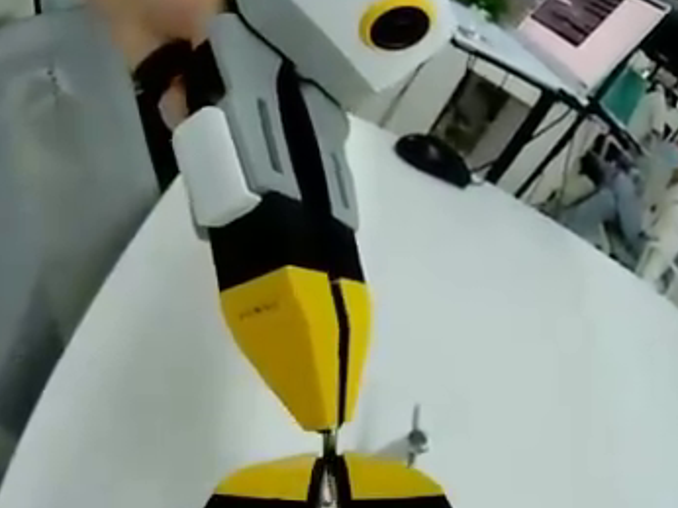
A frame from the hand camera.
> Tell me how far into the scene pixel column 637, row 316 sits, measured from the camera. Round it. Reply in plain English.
It's roughly 55 cm from the lens.
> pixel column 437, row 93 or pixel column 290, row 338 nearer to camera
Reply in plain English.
I'd say pixel column 290, row 338.
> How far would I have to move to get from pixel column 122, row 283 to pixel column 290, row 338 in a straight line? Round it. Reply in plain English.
I get 19 cm.
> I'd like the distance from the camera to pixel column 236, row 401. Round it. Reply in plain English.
The depth is 23 cm.
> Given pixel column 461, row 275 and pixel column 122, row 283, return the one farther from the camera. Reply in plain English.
Pixel column 461, row 275 is the farther one.
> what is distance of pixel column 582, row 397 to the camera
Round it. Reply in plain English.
Roughly 36 cm from the viewpoint.
